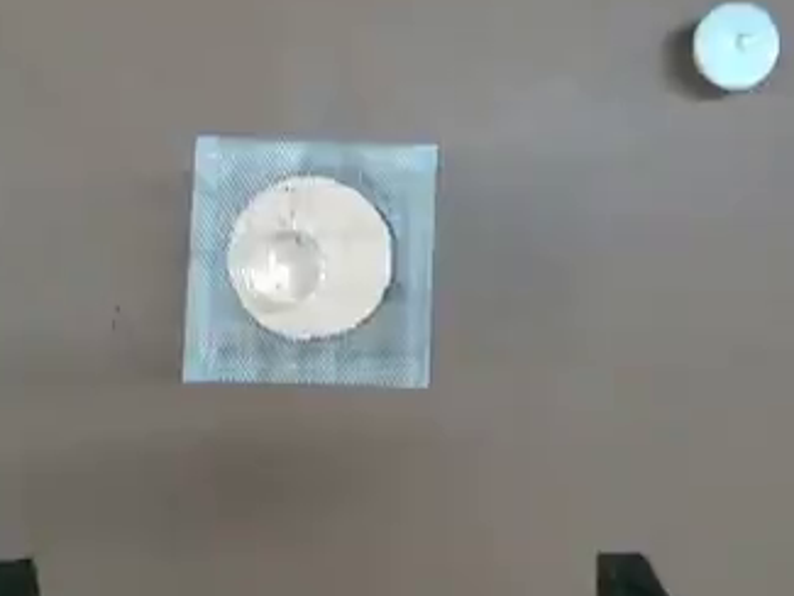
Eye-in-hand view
What distance separates the pale round disc near (309, 240) from the camera?
[A] 672 mm
[B] 478 mm
[B] 478 mm

Width of the pale round disc near (309, 240) please.
[A] 83 mm
[B] 149 mm
[A] 83 mm

